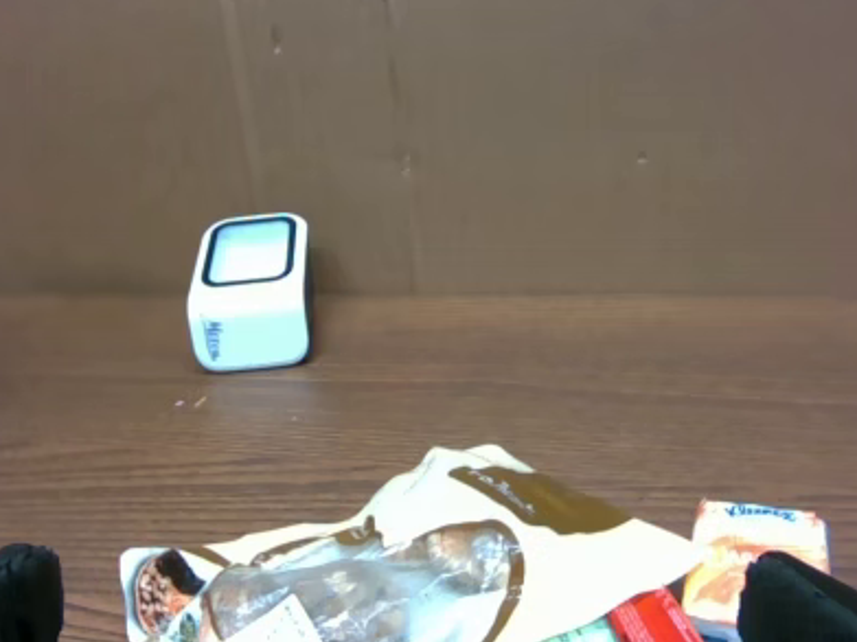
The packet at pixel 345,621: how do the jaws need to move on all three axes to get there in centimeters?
2.4 centimetres left, 14.9 centimetres down, 13.2 centimetres forward
